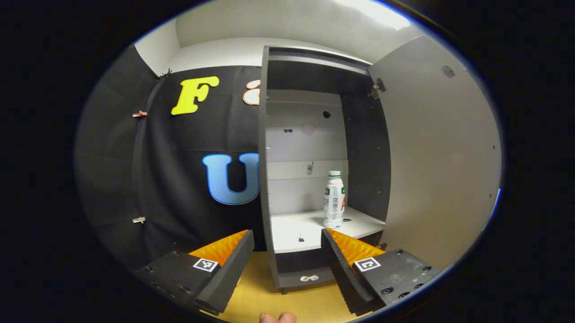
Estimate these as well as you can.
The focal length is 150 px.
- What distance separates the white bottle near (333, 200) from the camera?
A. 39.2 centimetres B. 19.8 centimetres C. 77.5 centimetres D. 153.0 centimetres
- A
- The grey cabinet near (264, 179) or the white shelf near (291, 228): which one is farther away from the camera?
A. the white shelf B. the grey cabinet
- A
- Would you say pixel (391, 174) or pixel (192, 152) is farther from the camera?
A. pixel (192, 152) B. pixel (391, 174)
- A
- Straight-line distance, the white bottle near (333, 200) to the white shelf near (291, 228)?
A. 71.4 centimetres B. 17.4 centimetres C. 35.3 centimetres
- B
